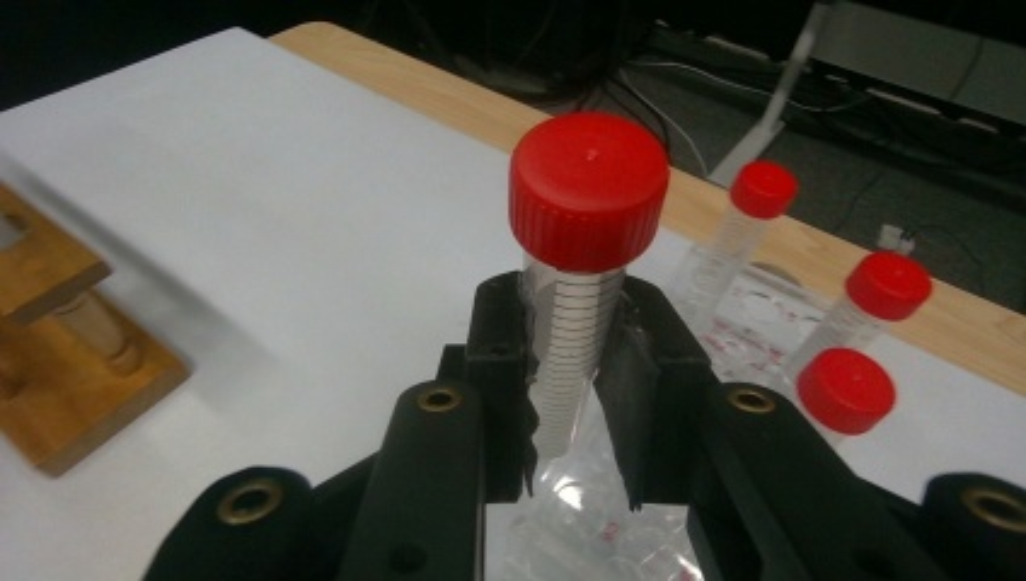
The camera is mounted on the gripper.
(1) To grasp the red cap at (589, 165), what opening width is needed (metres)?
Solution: 0.016 m
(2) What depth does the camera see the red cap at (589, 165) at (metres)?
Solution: 0.055 m
